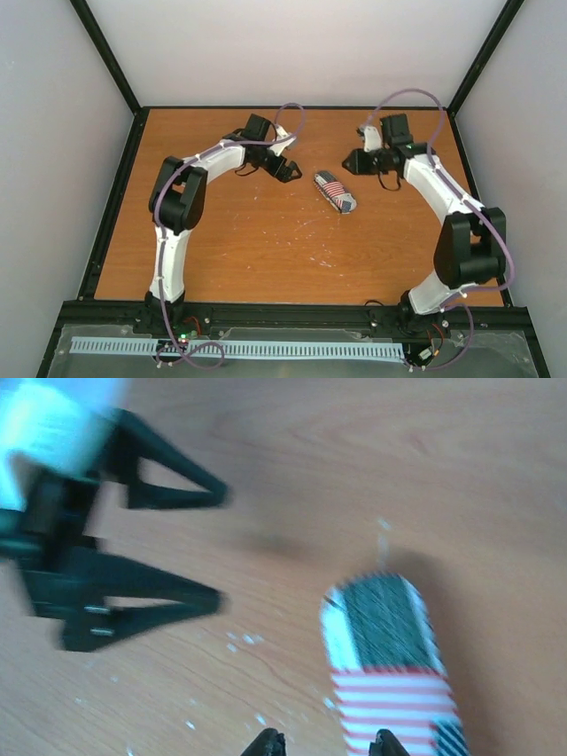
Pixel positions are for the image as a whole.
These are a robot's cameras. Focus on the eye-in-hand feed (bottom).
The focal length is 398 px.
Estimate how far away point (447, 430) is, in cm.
25.5
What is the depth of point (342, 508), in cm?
28.1
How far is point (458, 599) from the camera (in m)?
0.235
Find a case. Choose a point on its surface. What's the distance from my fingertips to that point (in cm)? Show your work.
Where the fingertips would meet: pixel (329, 744), depth ≈ 9.6 cm
Case: pixel (392, 672), depth ≈ 20.1 cm
Forward = object depth − fingertip depth = 20.1 − 9.6 = 10.5 cm
Right of the fingertips ≈ 3.4 cm
Down from the fingertips ≈ -0.1 cm
Total distance = √(forward² + right² + down²) = √(10.5² + 3.4² + (-0.1)²) = 11.0 cm
